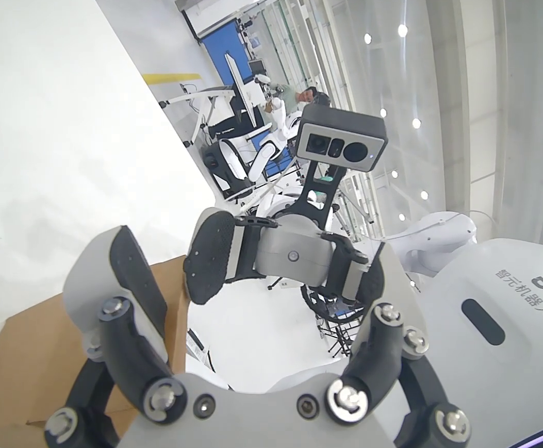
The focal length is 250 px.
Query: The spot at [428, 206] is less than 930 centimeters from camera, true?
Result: yes
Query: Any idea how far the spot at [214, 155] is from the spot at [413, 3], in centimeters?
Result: 458.4 centimeters
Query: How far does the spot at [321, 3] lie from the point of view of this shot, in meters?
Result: 5.111 meters
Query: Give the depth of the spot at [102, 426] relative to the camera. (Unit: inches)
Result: 2.5 inches
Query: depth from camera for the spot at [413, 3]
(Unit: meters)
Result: 4.128 meters
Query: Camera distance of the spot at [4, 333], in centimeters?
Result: 15.0 centimeters
